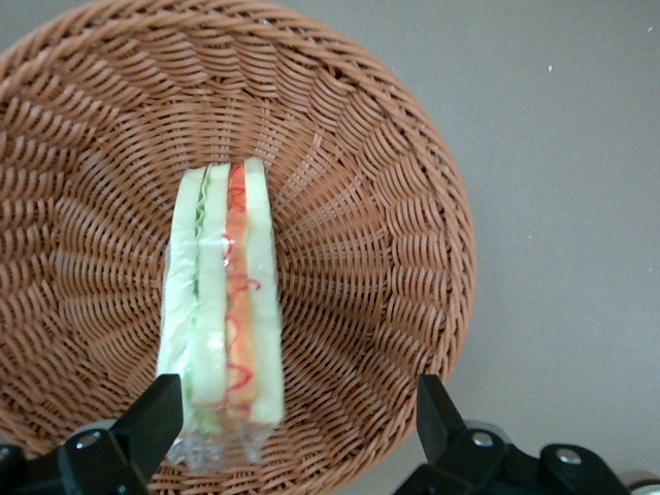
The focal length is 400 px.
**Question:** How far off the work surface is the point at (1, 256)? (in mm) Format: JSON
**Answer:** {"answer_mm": 29}

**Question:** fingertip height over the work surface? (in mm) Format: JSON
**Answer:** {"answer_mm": 111}

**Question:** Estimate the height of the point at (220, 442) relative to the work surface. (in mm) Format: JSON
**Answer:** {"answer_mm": 102}

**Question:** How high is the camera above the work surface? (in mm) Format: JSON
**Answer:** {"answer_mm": 263}

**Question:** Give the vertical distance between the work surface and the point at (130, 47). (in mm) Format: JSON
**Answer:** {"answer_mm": 42}

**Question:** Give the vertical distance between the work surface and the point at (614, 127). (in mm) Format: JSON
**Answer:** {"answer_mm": 0}

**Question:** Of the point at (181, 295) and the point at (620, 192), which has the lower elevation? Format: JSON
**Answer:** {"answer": "point at (620, 192)"}

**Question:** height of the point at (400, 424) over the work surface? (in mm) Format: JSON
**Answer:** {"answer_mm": 51}

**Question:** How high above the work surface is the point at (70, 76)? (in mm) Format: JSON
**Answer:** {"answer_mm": 39}

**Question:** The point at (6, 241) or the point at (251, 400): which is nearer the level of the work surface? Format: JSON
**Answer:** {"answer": "point at (6, 241)"}

